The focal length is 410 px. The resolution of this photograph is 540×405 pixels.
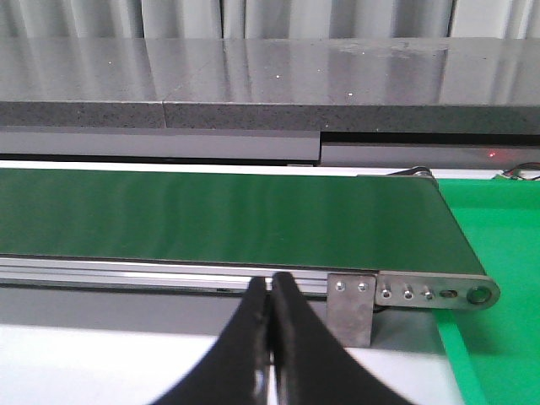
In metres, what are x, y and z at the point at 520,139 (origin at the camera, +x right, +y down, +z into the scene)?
(0.345, -0.072, 0.571)

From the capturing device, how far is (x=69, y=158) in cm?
64.8

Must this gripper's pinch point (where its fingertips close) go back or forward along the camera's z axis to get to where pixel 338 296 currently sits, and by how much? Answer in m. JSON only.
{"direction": "forward", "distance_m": 0.182}

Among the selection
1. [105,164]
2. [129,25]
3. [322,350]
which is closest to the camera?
[322,350]

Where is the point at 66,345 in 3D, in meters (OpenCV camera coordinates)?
(-0.156, 0.119, 0.326)

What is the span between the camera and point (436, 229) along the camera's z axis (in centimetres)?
33.4

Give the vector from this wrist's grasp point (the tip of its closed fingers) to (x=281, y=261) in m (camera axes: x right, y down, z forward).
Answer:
(0.007, 0.018, 0.185)

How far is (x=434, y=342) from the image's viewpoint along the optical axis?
1.058 feet

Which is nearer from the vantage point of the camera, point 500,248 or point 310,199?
point 310,199

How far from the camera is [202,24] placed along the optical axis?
45.67 inches

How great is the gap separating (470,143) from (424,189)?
24.3 centimetres

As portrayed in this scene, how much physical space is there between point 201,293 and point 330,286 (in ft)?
0.396

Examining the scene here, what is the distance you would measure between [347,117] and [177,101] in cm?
23.6

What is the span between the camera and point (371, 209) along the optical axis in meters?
0.364

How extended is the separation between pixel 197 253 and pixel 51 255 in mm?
109

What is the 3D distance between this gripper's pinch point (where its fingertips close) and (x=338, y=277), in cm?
18.4

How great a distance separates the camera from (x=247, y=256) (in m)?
0.307

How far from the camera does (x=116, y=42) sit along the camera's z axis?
1063 mm

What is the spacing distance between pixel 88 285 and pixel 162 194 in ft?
0.358

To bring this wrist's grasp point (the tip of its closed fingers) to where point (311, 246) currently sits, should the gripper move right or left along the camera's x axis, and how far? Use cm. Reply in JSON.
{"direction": "right", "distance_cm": 3.1}

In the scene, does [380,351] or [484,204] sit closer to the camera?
[380,351]

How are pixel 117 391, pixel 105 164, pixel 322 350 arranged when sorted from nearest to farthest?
pixel 322 350
pixel 117 391
pixel 105 164

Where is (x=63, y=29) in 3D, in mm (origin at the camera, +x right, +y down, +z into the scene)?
(-590, -472, 1216)

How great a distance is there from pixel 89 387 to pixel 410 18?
1106 mm

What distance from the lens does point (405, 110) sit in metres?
0.549

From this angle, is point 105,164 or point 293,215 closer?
point 293,215

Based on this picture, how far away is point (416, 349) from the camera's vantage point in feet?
1.041
